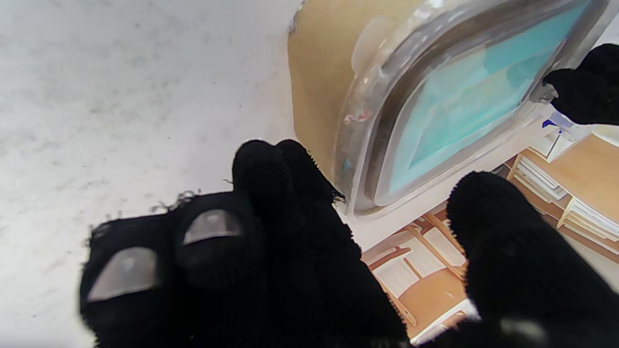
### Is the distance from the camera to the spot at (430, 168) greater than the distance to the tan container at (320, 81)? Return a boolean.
True

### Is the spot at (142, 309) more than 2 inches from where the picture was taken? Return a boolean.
True

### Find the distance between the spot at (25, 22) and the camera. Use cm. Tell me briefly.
The spot at (25, 22) sits 8.4 centimeters from the camera.

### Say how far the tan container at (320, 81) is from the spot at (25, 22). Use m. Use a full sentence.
The Euclidean distance from the tan container at (320, 81) to the spot at (25, 22) measures 0.095 meters.

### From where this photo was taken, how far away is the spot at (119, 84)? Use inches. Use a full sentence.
The camera is separated from the spot at (119, 84) by 4.3 inches.

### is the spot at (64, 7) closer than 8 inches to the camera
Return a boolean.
True

